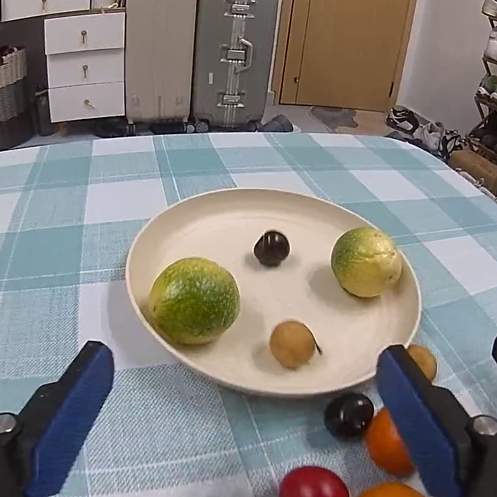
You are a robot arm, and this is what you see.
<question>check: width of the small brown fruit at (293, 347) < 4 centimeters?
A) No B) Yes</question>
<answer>B</answer>
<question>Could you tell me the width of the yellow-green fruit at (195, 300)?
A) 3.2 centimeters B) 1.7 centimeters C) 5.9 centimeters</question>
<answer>C</answer>
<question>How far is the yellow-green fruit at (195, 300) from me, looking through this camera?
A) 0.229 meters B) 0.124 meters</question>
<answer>A</answer>
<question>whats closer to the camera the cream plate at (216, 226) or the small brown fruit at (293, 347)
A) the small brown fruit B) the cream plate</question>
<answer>A</answer>
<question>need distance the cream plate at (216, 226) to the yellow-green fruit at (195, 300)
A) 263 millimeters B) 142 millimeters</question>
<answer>B</answer>
